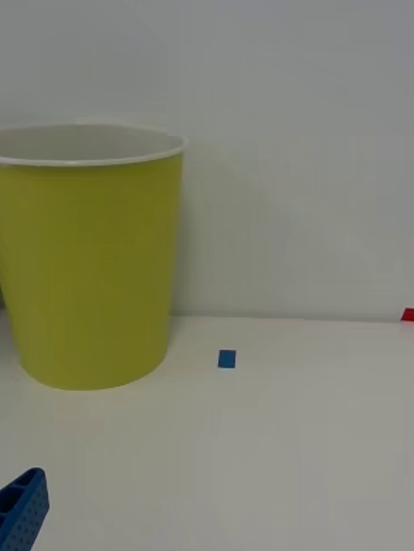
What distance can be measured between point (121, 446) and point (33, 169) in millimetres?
240

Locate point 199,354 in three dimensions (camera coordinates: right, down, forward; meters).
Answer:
(-0.009, 0.089, 0.623)

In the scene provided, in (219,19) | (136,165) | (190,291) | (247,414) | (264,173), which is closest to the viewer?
(136,165)

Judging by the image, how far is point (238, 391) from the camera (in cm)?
55.8

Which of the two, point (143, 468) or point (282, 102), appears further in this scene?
point (282, 102)

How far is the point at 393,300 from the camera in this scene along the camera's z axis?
70.0cm

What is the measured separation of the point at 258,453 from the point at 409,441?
141mm

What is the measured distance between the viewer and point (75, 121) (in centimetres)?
63.1

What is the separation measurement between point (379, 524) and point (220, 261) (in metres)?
0.372

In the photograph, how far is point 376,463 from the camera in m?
0.461

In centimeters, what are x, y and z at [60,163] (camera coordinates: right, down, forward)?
(-11.2, -8.5, 44.1)

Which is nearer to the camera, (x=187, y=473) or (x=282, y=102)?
(x=187, y=473)

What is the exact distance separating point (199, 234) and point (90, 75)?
0.209 meters

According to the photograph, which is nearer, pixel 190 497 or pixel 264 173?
pixel 190 497

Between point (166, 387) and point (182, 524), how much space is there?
18.2 centimetres

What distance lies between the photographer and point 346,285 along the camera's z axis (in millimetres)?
695

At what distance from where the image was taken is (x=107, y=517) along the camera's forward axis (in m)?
0.401

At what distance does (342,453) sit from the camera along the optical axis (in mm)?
472

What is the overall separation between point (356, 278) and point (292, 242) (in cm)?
9.4

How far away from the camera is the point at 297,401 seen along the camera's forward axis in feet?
1.786

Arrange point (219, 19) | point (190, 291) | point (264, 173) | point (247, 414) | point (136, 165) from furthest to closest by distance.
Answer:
point (190, 291) > point (264, 173) > point (219, 19) > point (247, 414) > point (136, 165)

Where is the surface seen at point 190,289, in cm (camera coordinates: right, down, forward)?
(-2.0, 1.9, 70.6)

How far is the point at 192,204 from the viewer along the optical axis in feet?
2.170
